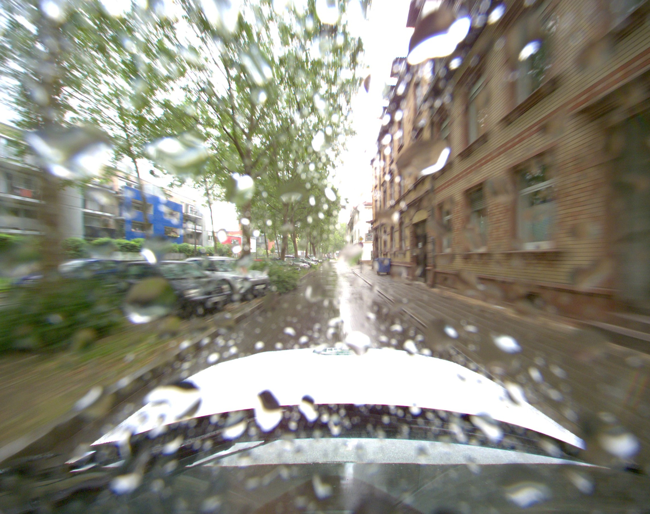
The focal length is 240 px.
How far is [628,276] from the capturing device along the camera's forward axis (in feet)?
13.1

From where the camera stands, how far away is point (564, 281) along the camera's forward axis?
15.5 ft

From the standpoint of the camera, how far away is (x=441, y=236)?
10.3 m

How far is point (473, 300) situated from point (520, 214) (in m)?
2.70

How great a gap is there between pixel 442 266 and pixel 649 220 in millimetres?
5930

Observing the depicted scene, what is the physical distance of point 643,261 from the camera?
411 cm

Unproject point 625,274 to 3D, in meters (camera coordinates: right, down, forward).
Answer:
(4.85, 0.31, 3.99)

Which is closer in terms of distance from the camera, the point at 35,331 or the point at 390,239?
the point at 35,331

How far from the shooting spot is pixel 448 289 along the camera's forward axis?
367 inches

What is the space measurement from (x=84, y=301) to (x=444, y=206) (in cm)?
1109

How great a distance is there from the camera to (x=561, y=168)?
4759mm

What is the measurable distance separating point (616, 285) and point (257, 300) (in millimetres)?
8388

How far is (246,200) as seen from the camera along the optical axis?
518 inches

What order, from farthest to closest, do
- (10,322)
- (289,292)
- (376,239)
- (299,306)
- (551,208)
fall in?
(376,239), (289,292), (299,306), (551,208), (10,322)

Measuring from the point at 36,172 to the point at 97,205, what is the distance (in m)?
33.6

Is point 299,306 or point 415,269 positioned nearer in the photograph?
point 299,306

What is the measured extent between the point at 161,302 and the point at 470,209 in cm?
971

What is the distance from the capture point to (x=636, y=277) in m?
3.99

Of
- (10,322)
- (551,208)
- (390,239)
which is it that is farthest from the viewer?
(390,239)

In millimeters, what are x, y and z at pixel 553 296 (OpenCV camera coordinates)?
(4546, 828, 4948)

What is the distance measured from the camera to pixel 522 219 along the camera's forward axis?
19.9 ft

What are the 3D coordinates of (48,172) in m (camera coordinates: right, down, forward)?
(-4.58, -1.34, 3.96)

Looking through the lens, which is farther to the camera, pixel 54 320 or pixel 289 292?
pixel 289 292
